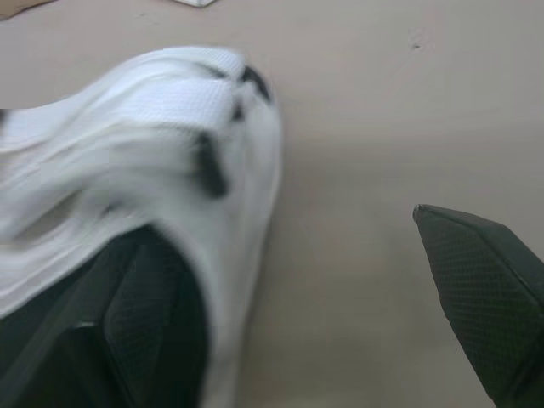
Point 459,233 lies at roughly 77mm from the camera.
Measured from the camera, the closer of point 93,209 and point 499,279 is point 499,279.
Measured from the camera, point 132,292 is 68mm away.
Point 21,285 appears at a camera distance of 91mm.
